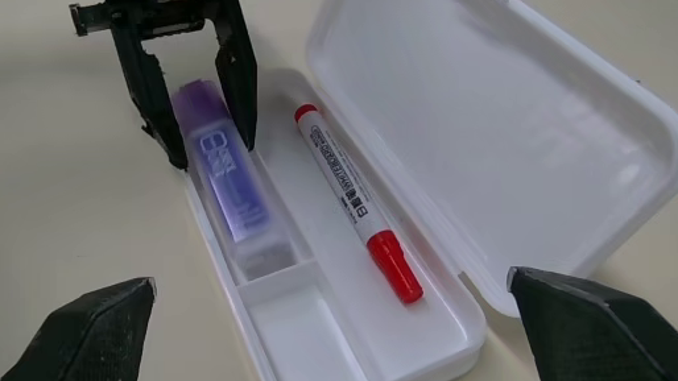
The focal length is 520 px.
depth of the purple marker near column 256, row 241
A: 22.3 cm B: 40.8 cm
A
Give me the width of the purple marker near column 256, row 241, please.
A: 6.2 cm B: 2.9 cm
B
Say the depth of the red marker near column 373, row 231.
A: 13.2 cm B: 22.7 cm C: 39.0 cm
B
